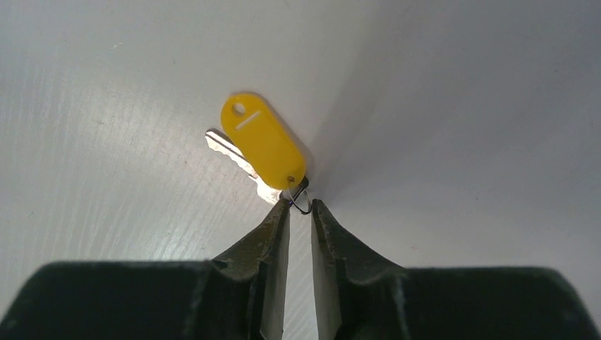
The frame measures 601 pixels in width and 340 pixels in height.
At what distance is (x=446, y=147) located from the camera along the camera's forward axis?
13.7 centimetres

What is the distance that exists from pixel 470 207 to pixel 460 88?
59 mm

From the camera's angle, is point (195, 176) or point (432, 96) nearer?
point (432, 96)

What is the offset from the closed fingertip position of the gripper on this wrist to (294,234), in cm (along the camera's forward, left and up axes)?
(1.2, 0.3, -1.7)

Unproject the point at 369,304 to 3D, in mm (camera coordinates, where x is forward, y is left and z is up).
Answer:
(42, -9, -19)

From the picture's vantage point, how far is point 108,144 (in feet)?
0.48

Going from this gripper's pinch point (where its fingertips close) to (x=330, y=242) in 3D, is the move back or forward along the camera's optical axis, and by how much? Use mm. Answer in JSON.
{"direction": "back", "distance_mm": 59}

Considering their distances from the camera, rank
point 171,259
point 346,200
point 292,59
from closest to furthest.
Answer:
point 292,59 < point 346,200 < point 171,259

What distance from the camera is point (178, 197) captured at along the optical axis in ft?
0.51

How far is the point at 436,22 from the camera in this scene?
0.12 m

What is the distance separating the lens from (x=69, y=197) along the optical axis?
161mm

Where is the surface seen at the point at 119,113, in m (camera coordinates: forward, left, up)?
(0.140, 0.085, 0.026)

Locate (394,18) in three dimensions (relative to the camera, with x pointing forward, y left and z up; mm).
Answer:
(117, -35, 58)

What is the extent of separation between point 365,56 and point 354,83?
11 millimetres

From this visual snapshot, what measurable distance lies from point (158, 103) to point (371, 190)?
0.11m

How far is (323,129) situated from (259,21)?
5.1 centimetres

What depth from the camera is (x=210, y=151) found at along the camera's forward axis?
0.14m

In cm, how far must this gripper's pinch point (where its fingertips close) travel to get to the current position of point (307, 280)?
5.3

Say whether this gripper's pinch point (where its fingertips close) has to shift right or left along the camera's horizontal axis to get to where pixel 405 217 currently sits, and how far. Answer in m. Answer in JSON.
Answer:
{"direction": "right", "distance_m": 0.053}

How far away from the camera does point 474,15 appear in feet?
0.38

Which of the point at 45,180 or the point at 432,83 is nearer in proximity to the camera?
the point at 432,83

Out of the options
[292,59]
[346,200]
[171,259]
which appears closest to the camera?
[292,59]

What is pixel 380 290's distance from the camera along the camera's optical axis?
0.04 m

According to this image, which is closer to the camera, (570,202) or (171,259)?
(570,202)

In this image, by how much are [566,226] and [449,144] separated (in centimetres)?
7.7

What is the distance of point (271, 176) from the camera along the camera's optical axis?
144 millimetres

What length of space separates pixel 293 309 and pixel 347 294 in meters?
0.15
